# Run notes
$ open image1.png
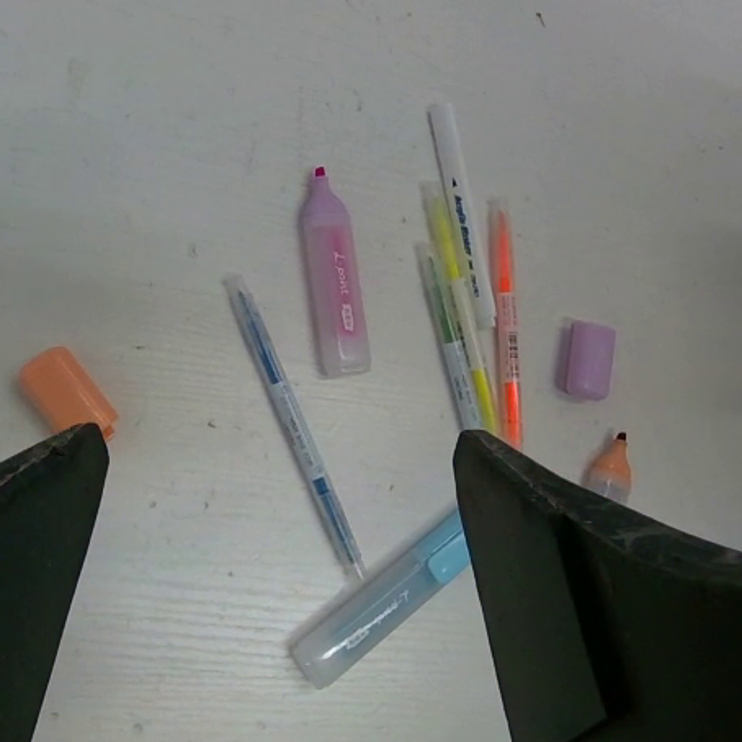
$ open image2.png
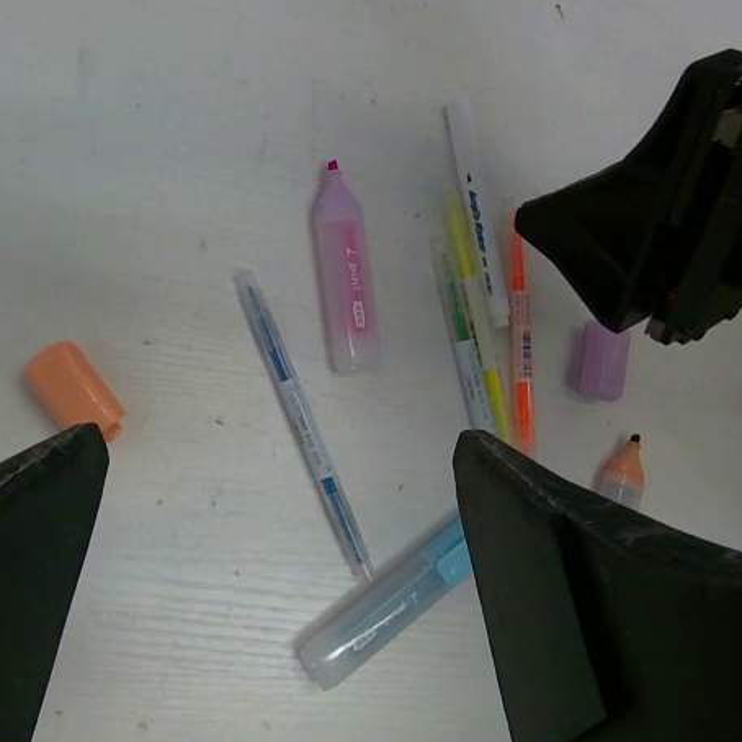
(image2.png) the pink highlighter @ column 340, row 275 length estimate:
10 cm
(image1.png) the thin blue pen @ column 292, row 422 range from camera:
30 cm
